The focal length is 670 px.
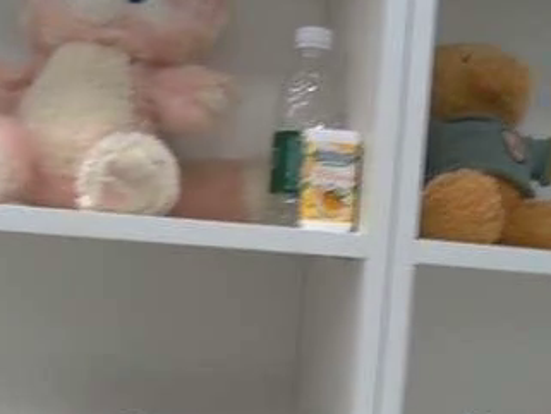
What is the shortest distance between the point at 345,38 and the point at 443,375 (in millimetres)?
386

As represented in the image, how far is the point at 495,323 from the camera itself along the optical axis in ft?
2.50

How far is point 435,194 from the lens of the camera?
0.53 m

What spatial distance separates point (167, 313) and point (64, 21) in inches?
11.89

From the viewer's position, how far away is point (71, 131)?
562 millimetres

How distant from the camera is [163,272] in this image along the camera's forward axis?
710 millimetres

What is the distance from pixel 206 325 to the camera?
0.71m

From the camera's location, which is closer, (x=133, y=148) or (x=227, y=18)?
(x=133, y=148)

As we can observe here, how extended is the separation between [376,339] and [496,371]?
0.33m

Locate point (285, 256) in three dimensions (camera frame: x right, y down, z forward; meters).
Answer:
(0.011, 0.055, 0.729)

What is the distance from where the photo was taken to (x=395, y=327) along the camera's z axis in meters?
0.50

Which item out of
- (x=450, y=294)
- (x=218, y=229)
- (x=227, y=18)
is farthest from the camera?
(x=450, y=294)

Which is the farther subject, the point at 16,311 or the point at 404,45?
the point at 16,311

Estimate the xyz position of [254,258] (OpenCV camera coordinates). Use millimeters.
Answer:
(-22, 57, 724)

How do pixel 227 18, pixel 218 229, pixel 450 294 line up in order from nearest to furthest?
pixel 218 229 < pixel 227 18 < pixel 450 294

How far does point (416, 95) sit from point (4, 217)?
1.007 feet

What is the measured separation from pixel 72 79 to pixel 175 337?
0.933 ft

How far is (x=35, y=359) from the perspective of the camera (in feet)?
2.25

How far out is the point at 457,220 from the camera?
521 mm

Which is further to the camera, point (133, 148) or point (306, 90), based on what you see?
point (306, 90)

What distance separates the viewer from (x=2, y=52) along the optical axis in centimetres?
69.8

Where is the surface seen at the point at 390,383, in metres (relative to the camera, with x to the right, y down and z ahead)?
(0.087, 0.133, 0.495)

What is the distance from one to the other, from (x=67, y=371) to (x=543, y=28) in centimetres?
64.9
